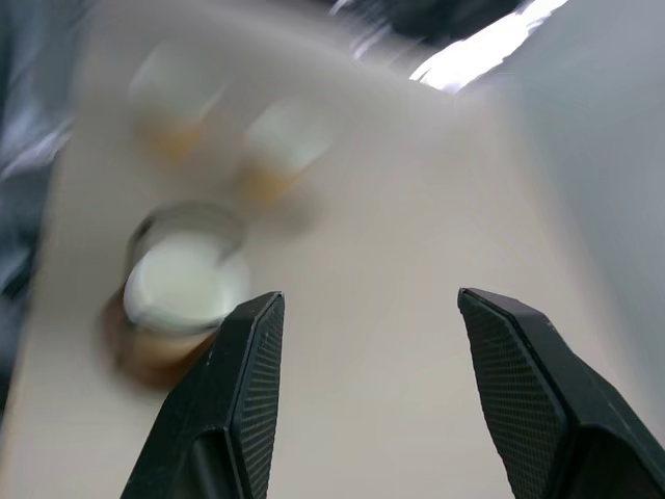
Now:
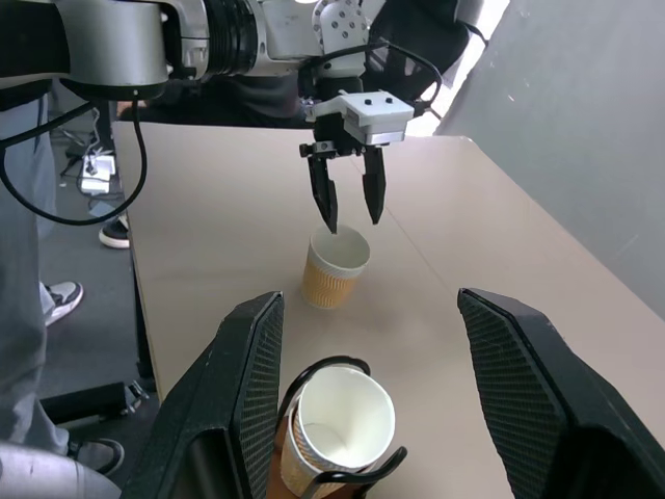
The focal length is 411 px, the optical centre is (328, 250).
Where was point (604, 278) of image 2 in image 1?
[564, 280]
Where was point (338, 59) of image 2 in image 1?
out of view
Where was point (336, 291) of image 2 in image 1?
[266, 189]
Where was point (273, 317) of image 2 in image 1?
on the gripper
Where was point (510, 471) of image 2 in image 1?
on the gripper
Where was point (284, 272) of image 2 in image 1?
[225, 157]
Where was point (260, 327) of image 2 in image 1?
on the gripper
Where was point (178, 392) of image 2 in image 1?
on the gripper
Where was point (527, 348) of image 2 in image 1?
on the gripper
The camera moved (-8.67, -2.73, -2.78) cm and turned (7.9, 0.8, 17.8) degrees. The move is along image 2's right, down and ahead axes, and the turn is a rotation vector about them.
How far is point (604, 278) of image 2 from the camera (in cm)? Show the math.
Match in image 1: (564, 280)
Lens distortion: small
Without the rotation = (564, 280) rotated by (-7.9, -0.8, -17.8) degrees = (565, 263)
Shift in x = 565 - 604 = -39 px
Pixels from centre = 565 - 328 = 237 px
Depth = (focal length × move right - pixels from centre × move ahead) / shift = (411 × (-8.67) - 237 × (-2.78)) / (-39) = (-3563.37 - (-658.86)) / (-39) = -2904.51 / (-39) = 74.5 cm
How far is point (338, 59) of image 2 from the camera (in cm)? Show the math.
Match in image 1: out of view, so can't triangulate
Estimated depth ≈ 34.5 cm
